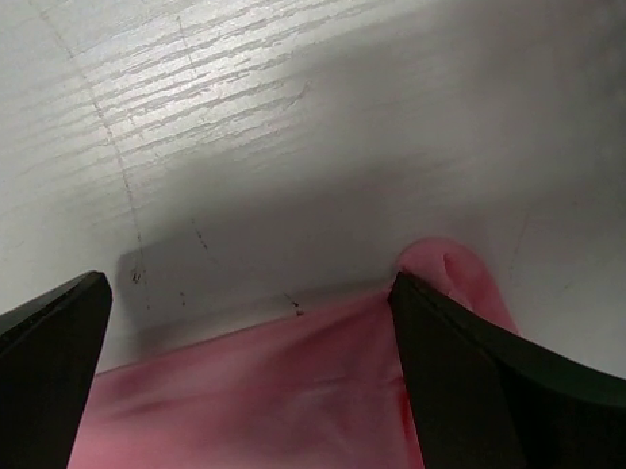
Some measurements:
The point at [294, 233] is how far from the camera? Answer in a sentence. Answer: That's 148mm.
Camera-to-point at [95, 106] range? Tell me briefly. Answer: 138mm.
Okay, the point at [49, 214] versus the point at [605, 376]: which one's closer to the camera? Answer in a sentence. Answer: I'd say the point at [605, 376].
